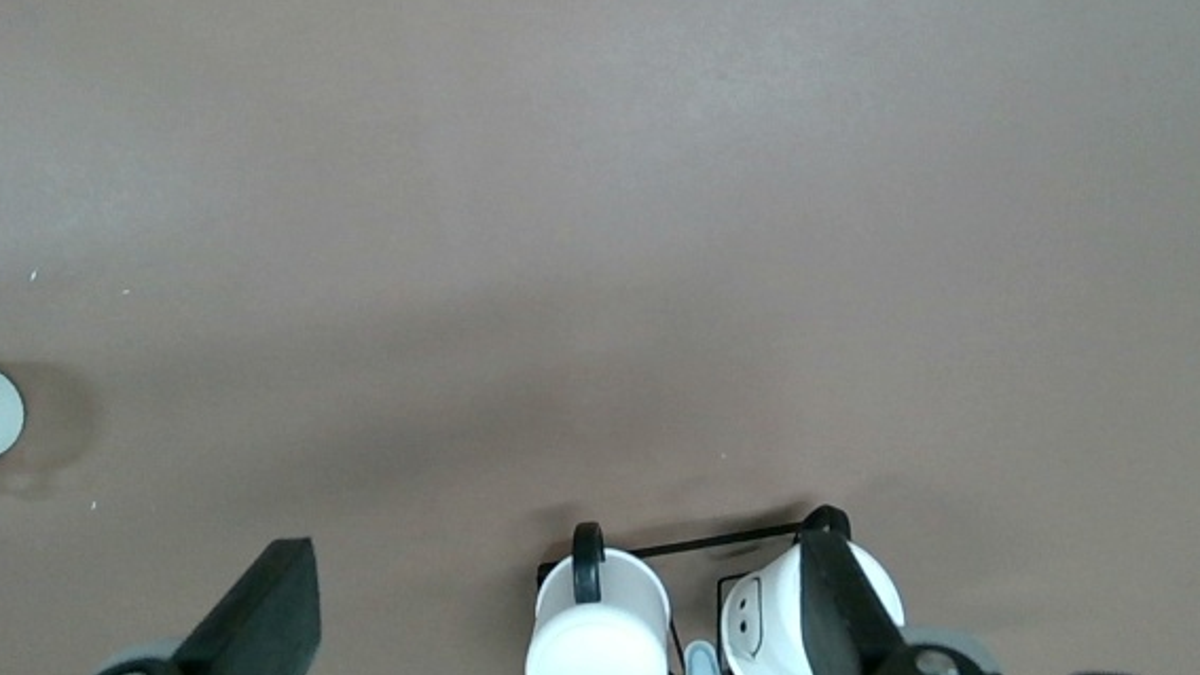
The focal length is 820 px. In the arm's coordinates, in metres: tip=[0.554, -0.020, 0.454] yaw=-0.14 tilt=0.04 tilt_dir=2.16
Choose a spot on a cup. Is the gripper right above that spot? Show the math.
Cup: at (597, 671)
Where the gripper would land: (610, 277)
Offset right in the image: about -0.007 m
Offset up in the image: about -0.216 m
Image right, in the arm's axes = (cos(yaw), sin(yaw)) = (cos(-0.14), sin(-0.14)) = (0.990, -0.140)
Image up, in the arm's axes = (-sin(yaw), cos(yaw)) = (0.140, 0.990)
Move = offset right * image right + offset up * image up = -0.007 * (0.990, -0.140) + (-0.216) * (0.140, 0.990) = (-0.037, -0.213) m
Goal = tip + move = (0.554, -0.020) + (-0.037, -0.213) = (0.517, -0.233) m
Length of the move = sqrt((-0.037)^2 + (-0.213)^2) = 0.216 m
Lined up (within 0.02 m)? 0.216 >= 0.02, so no
